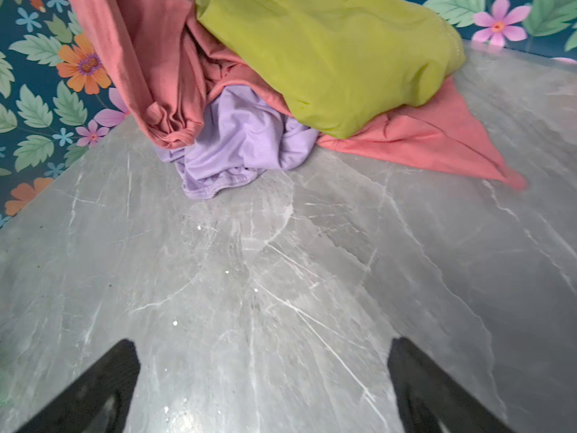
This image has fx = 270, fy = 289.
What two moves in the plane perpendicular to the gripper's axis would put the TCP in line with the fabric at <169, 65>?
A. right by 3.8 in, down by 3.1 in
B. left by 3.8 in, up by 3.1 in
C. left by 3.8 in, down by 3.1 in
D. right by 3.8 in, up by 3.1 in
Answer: B
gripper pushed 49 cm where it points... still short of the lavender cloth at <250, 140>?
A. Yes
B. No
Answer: B
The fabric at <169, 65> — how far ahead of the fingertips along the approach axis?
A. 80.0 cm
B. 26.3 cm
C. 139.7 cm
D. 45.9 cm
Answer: B
